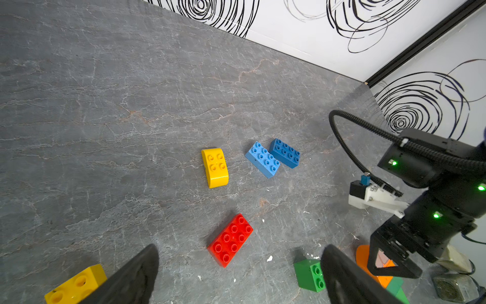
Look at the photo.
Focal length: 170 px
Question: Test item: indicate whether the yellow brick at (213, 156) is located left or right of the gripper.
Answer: Left

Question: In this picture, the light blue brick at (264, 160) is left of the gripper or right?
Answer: Right

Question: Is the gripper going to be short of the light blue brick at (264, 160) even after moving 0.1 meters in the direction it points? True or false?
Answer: True

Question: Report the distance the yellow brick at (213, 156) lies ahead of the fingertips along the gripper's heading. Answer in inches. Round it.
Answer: ~7 inches

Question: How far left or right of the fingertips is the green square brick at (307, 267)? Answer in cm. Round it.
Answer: Right 10 centimeters

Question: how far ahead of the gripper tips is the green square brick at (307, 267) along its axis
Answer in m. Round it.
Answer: ~0.09 meters

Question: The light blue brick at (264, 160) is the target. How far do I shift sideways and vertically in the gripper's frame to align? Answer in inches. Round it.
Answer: Right 2 inches, then down 3 inches

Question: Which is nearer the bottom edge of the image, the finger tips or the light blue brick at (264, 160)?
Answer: The finger tips

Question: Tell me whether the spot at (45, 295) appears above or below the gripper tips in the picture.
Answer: Below

